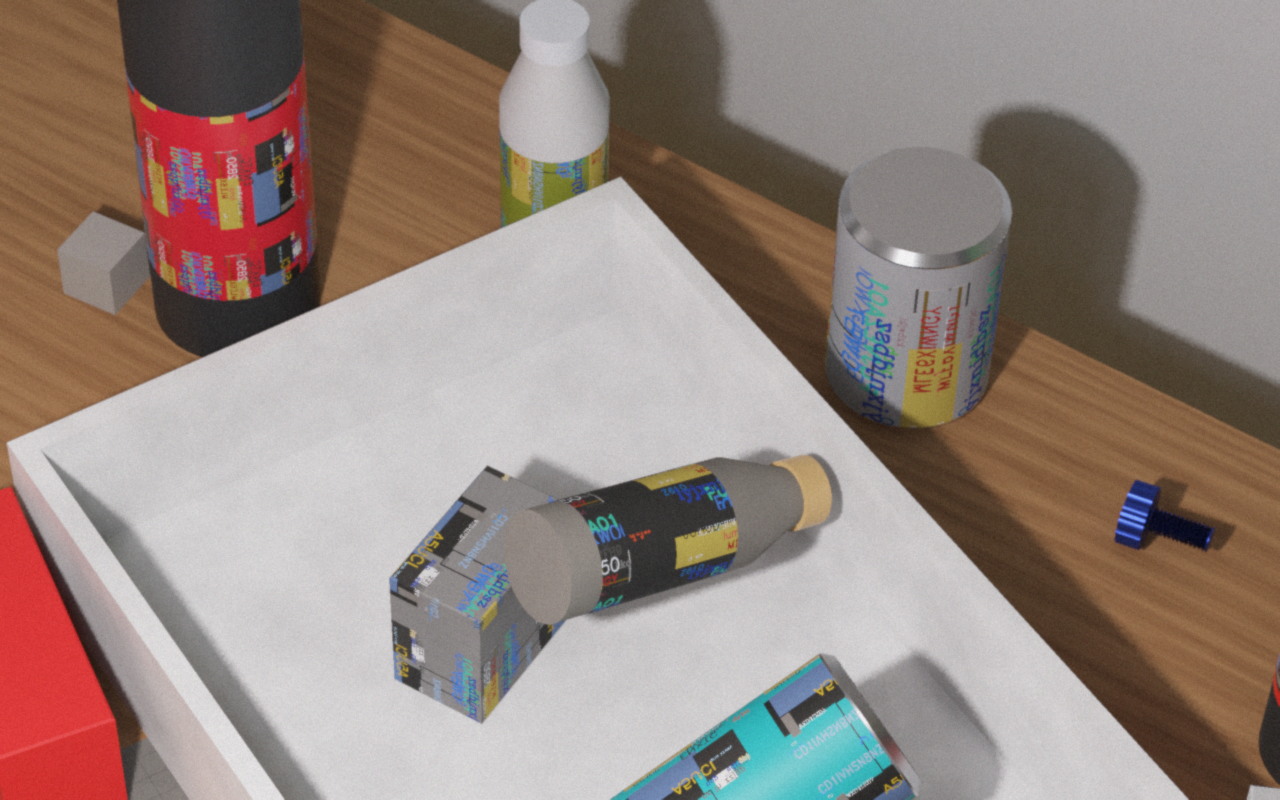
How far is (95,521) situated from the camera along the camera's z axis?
1.45 metres

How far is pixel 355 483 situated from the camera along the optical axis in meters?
1.48

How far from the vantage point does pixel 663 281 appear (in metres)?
1.49

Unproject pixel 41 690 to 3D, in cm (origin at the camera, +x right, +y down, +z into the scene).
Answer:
(-23.4, 11.4, 133.0)

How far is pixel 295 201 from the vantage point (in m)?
1.48

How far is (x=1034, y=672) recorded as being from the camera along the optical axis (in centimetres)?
133.4

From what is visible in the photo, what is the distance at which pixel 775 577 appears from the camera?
145.1 cm

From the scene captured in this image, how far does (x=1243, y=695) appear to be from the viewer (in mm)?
1418

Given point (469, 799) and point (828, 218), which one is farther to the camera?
point (828, 218)

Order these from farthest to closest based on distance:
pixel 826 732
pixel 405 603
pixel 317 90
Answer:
pixel 317 90
pixel 405 603
pixel 826 732

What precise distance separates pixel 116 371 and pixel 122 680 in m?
0.19

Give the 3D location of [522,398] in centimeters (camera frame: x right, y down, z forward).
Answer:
(-5.2, -0.1, 151.7)

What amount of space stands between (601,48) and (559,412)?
37.6 centimetres

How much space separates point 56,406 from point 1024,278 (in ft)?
1.70

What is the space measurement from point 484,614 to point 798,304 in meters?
0.29

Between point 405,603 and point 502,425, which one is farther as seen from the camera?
point 502,425

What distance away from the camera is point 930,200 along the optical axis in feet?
4.78
